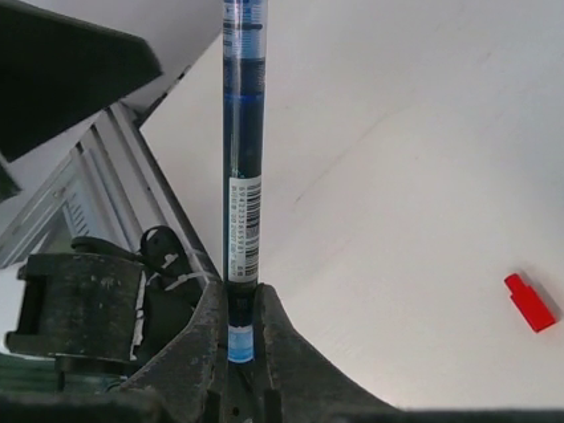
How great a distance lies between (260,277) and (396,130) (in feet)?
0.503

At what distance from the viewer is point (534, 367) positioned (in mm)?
293

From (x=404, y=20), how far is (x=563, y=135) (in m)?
0.158

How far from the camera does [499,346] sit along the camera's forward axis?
1.003 ft

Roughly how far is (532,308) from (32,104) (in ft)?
0.893

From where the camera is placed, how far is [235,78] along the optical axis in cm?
11.6

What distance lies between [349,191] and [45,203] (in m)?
0.412

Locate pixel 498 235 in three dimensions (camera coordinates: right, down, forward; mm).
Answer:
(133, 15, 326)

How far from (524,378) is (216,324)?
24.8 centimetres

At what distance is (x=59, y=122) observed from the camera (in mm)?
181

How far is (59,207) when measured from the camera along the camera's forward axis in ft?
1.980

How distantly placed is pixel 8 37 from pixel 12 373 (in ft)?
2.045

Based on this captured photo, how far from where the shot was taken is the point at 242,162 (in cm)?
12.4

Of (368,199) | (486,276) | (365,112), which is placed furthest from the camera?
(365,112)

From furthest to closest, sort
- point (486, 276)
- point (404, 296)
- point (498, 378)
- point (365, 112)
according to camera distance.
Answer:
point (365, 112) > point (404, 296) > point (486, 276) > point (498, 378)

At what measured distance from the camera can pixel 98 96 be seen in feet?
0.572

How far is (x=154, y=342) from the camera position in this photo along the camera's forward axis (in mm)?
367

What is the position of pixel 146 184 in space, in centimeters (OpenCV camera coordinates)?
(-14.1, -2.7, 53.3)

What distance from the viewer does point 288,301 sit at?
394 millimetres

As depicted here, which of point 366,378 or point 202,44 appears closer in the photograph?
point 366,378

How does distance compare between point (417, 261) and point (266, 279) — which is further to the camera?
point (266, 279)

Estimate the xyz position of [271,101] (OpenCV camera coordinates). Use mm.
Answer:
(-10, -99, 470)

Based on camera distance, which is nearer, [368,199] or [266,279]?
[368,199]
